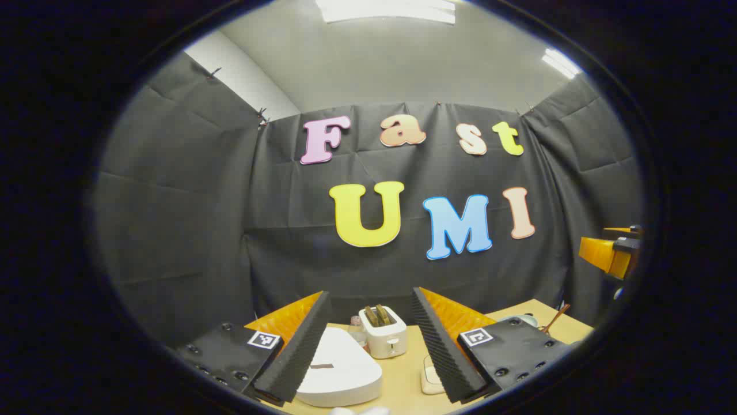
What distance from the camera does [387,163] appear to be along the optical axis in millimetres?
935

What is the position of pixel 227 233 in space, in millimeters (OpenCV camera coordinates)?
(-758, 147, 763)

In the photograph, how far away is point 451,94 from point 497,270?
8.189 feet

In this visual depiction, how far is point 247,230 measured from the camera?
90.1 centimetres

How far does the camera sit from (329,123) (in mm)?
1027

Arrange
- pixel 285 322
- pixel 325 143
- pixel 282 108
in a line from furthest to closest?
pixel 282 108, pixel 325 143, pixel 285 322

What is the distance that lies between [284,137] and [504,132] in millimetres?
1476

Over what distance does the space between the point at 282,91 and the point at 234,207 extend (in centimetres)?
243.5

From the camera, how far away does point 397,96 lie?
2.155m

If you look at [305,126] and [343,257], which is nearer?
[343,257]

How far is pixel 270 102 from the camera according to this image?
183.6 centimetres

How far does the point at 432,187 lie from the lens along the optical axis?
87.9 cm

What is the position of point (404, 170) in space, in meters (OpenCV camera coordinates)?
(0.183, -0.226, 0.917)

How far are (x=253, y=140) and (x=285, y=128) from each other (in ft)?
0.815

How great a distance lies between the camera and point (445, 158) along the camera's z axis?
2.915 ft

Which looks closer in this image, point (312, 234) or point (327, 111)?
point (312, 234)

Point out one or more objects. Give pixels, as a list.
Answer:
- smooth white rice cooker (339, 366)
- wooden table (403, 374)

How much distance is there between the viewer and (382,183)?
2.991 feet
